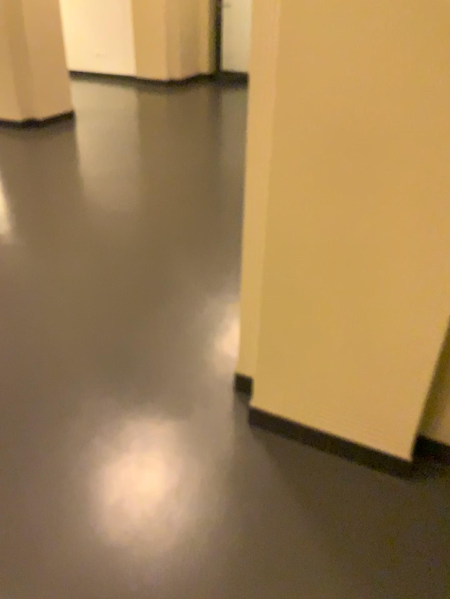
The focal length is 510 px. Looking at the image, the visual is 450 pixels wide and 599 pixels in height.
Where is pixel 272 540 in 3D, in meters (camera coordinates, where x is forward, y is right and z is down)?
(1.48, 0.14, 0.72)

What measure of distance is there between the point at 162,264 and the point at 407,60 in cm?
201

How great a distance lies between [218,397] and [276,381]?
384mm

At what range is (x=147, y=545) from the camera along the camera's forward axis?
1.46 m

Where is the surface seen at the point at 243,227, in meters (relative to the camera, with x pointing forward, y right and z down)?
(1.58, 0.06, -0.21)

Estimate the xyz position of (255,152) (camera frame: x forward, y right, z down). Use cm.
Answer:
(150, 9, -41)

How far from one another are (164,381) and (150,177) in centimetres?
254

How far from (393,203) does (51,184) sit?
3372 mm

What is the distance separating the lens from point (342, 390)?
1.58m

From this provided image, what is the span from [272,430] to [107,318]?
1.03 metres

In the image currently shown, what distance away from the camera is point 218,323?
2.42 m

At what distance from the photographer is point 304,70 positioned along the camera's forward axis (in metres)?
1.20

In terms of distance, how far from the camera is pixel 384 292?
1355mm

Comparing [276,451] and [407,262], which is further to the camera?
[276,451]

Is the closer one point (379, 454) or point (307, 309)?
point (307, 309)

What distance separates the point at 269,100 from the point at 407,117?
416mm

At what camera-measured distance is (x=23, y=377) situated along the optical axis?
2.06m

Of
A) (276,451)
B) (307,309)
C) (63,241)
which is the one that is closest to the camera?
(307,309)

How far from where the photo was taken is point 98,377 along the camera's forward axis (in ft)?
6.81

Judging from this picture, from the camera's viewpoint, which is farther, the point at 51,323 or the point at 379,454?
the point at 51,323

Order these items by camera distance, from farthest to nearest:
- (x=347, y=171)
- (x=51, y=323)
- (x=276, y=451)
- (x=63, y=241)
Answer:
(x=63, y=241), (x=51, y=323), (x=276, y=451), (x=347, y=171)

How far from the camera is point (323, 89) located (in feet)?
3.90

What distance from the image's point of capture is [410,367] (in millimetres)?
1427
